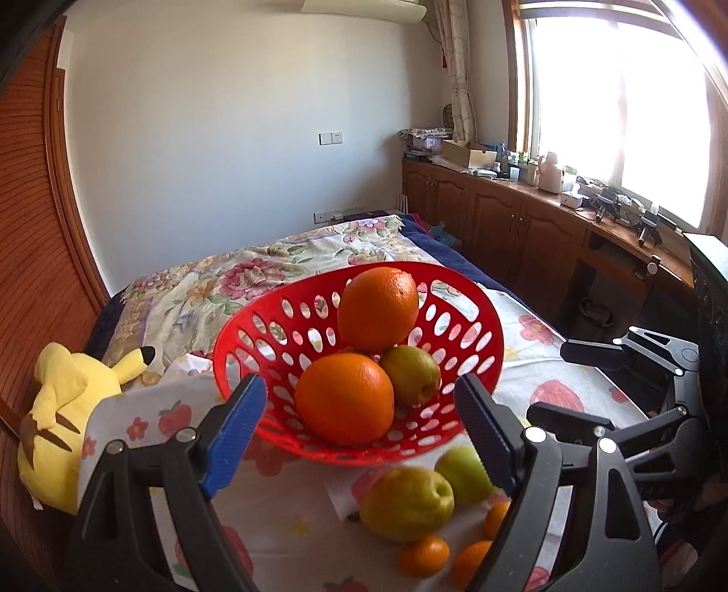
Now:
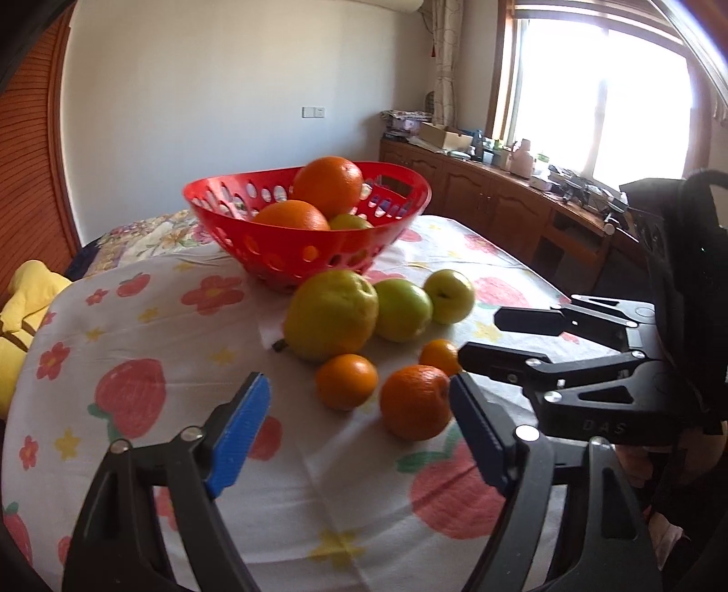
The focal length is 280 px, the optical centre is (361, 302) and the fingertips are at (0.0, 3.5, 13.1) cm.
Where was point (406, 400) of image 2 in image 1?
[474, 578]
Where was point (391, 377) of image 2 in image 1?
[461, 552]
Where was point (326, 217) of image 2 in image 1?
[383, 363]
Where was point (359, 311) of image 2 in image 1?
[438, 521]
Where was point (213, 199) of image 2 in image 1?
[248, 340]
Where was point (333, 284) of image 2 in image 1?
[414, 504]
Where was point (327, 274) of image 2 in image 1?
[407, 490]
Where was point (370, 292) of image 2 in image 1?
[447, 494]
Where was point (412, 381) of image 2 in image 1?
[478, 563]
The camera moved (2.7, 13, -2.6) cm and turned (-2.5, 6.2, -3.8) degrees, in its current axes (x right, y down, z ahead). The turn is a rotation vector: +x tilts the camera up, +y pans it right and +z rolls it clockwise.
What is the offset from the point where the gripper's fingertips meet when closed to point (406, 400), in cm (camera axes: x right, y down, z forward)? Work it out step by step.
Match in image 1: (474, 578)
Lens distortion: too large to triangulate
Depth ≈ 14.2 cm
Right of the camera ≈ 2.5 cm
Down from the camera ≈ 5.3 cm
From the fingertips = (right, down, depth) - fingertips = (2.5, 5.3, 14.2) - (0.0, 3.5, 13.1) = (2.5, 1.8, 1.1) cm
Between the fingers? no
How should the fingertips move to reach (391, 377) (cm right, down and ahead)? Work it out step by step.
Match in image 1: (461, 552)
Lens distortion: too large to triangulate
Depth ≈ 15.8 cm
Right of the camera = (x - centre x) × depth / focal length = (391 - 361) × 15.8 / 280 = 1.7 cm
Down from the camera = (y - centre y) × depth / focal length = (377 - 302) × 15.8 / 280 = 4.2 cm
From the fingertips = (right, down, depth) - fingertips = (1.7, 4.2, 15.8) - (0.0, 3.5, 13.1) = (1.7, 0.7, 2.7) cm
Between the fingers? no
